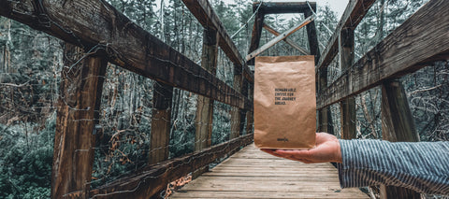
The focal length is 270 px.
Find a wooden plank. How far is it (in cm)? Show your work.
Location: (205, 102)
Edges: (195, 177), (210, 29)
Span in the image = sqrt((210 - 195)**2 + (177 - 29)**2) = 149 px
True span ~ 140.9 cm
Distance = focal length * true span / span in the image = 270 * 140.9 / 149 = 255.3 cm
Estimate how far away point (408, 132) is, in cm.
132.2
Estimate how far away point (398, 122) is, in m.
1.348
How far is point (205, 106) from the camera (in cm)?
259.0
